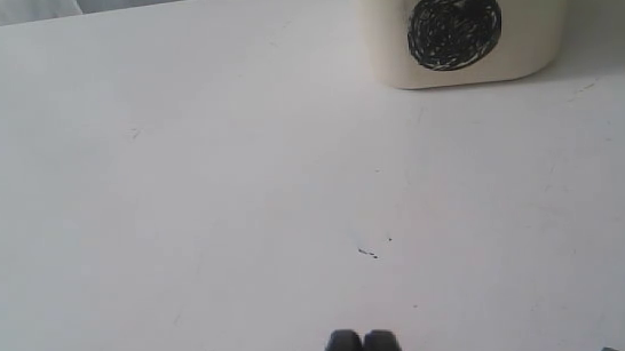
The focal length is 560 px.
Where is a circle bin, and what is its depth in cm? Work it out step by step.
Location: (453, 30)
Edges: (362, 30), (561, 30)
Size in the image = 561 - 362 = 199 px
Actual size ≈ 12.9 cm
Distance = focal length * actual size / size in the image = 560 * 12.9 / 199 = 36.3 cm
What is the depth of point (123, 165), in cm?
40.3
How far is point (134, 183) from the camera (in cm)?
38.2
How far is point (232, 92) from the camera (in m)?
0.469
